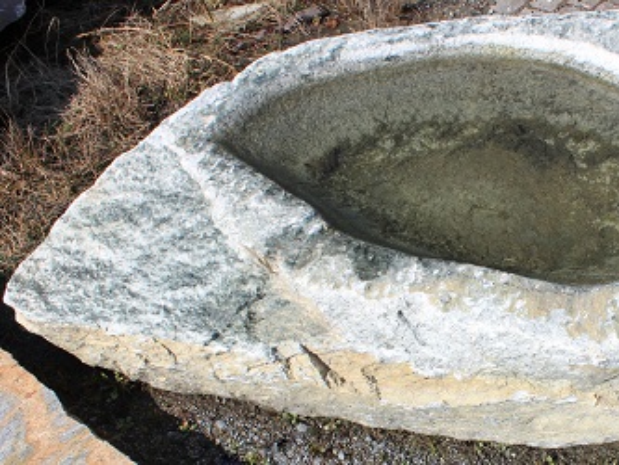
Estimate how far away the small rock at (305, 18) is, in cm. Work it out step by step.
Edges: (280, 28), (326, 9)
True size ≈ 26.2 cm
Size in pixels = √((326 − 280)² + (28 − 9)²) = 50 px
Focal length ≈ 970 px
Depth = focal length × true size ÷ size in pixels = 970 × 26.2 ÷ 50 = 508.3 cm
